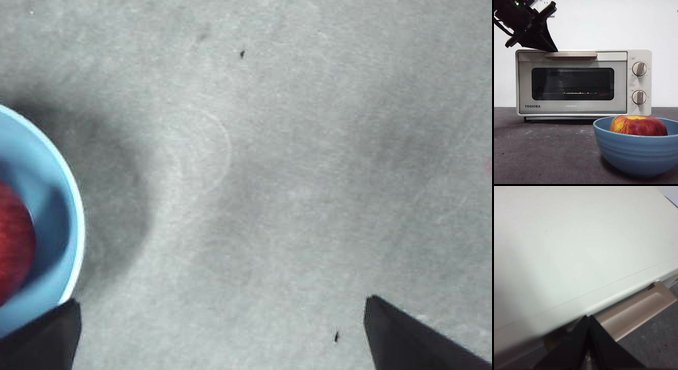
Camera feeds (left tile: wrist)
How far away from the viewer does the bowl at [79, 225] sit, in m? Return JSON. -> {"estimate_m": 0.188}
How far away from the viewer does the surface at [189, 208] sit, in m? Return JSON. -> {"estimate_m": 0.250}
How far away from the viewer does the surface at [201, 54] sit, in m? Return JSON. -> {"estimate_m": 0.264}
